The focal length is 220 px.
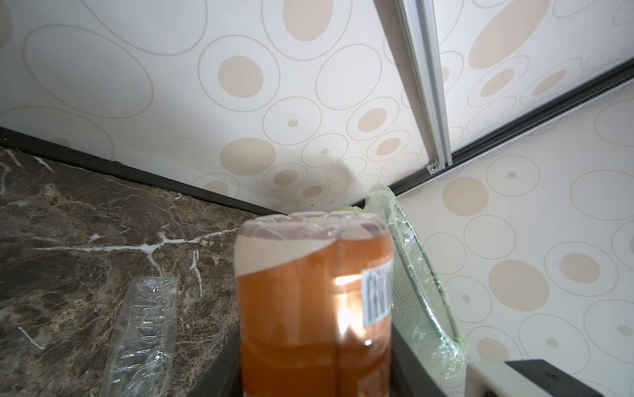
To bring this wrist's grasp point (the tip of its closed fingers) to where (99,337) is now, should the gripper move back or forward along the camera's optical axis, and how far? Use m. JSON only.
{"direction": "forward", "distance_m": 0.138}

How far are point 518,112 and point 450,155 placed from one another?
182mm

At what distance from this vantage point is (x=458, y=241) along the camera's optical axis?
597mm

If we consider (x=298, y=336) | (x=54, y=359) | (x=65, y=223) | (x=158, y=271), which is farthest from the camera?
(x=158, y=271)

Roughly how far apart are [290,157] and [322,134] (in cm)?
8.2

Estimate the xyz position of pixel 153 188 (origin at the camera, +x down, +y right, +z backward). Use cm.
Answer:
(-1.5, -25.4, -35.0)

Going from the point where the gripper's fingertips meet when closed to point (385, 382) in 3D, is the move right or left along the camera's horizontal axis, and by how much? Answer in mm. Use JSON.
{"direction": "right", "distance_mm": 22}

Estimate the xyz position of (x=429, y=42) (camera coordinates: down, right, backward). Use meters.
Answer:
(-0.183, 0.145, -0.279)

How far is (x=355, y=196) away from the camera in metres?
0.713

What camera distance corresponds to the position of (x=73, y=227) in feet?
0.830

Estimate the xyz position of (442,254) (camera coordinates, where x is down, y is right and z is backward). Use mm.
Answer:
(144, 353, -610)

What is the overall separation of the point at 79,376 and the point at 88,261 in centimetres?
10.5

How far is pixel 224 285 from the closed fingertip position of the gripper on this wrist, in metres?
0.335

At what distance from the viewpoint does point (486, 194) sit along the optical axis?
58.7 centimetres

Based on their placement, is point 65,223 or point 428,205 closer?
point 65,223

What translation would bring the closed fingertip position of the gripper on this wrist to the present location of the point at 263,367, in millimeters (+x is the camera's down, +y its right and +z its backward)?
(-5, -14, 30)

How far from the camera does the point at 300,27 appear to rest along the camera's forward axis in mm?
262

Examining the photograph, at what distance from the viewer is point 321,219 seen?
66mm

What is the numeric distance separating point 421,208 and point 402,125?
0.964ft

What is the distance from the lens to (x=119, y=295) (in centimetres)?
25.9

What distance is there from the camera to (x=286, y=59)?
0.956 feet

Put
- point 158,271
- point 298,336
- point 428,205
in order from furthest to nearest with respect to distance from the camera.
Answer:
1. point 428,205
2. point 158,271
3. point 298,336

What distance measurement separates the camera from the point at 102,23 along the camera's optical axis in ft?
0.702

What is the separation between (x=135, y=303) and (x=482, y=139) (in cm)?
79.0

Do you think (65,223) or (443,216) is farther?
(443,216)

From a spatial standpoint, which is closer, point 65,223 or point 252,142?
point 65,223

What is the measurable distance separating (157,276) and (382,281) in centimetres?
34.0
